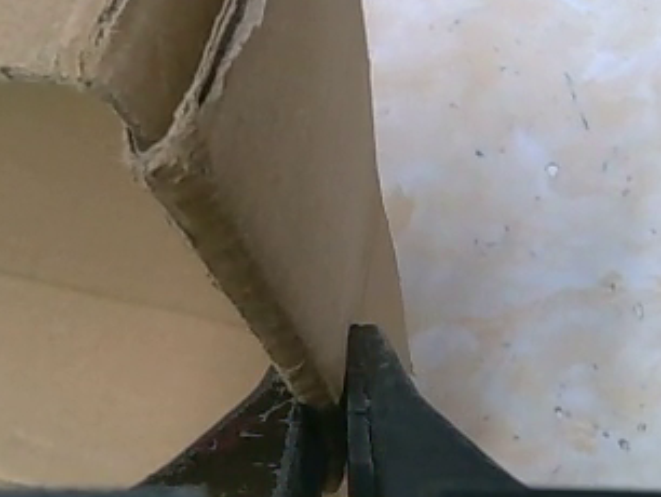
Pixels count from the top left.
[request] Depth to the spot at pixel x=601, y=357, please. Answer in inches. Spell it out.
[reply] ten inches
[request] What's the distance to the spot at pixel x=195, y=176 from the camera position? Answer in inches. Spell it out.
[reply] three inches
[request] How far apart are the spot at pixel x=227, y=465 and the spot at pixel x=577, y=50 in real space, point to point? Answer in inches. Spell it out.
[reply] ten inches
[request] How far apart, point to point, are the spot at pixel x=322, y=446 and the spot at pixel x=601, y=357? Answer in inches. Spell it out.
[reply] eight inches
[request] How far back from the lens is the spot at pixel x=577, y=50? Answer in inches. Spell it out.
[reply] twelve inches
